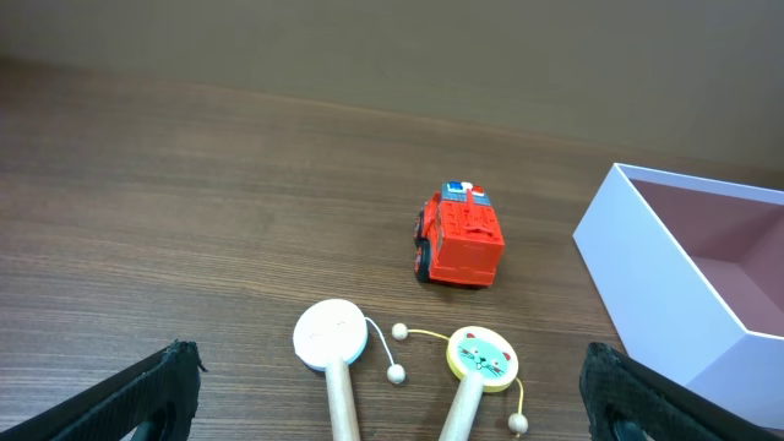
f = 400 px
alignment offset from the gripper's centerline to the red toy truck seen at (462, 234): right 0.051 m and down 0.064 m
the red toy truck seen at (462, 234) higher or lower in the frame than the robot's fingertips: higher
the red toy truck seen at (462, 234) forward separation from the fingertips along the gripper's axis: 0.187 m
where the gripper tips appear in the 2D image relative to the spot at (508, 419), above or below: above
